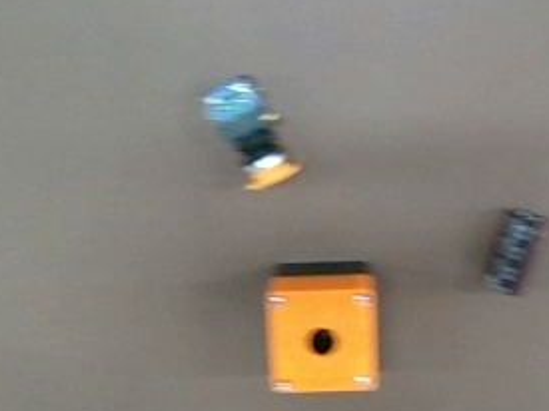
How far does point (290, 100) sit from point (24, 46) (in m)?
0.198

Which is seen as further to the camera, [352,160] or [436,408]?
[436,408]

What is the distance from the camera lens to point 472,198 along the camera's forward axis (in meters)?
0.580

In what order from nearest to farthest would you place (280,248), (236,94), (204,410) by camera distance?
(236,94) < (280,248) < (204,410)

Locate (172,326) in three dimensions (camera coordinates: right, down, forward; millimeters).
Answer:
(-80, 95, 629)

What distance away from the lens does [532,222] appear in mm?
559

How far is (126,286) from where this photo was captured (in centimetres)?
62.2

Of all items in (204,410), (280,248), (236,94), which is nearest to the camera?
(236,94)

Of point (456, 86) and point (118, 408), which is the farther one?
point (118, 408)

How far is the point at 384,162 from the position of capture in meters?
0.578

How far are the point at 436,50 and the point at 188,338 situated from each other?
29.7 centimetres

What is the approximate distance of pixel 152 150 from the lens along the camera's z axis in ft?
1.939

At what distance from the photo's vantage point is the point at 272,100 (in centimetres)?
57.3

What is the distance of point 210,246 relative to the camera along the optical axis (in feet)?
1.994

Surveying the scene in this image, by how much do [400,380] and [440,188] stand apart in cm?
16.2

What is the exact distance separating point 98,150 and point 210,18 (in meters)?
0.131

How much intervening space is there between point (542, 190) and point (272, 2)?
24.6 cm

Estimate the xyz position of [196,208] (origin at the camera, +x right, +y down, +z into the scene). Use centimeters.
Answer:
(-5.8, 0.2, 60.1)

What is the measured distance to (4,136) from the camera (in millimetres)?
598

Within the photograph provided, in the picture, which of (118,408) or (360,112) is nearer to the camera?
(360,112)

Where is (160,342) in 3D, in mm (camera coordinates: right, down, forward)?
(-90, 109, 633)

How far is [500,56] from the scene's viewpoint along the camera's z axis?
21.63 inches

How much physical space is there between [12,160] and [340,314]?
0.897ft
